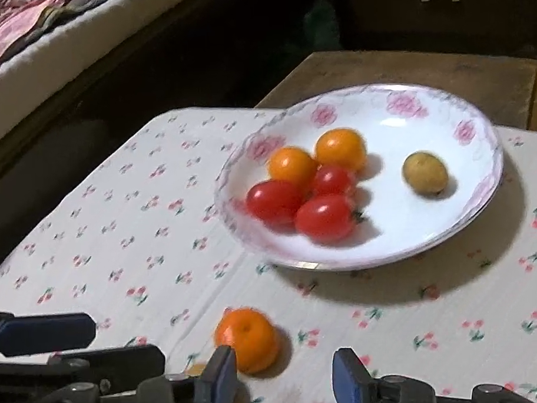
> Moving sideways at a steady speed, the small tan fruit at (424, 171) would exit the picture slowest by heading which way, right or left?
Left
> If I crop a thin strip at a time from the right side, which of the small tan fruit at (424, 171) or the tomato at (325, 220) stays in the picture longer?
The tomato
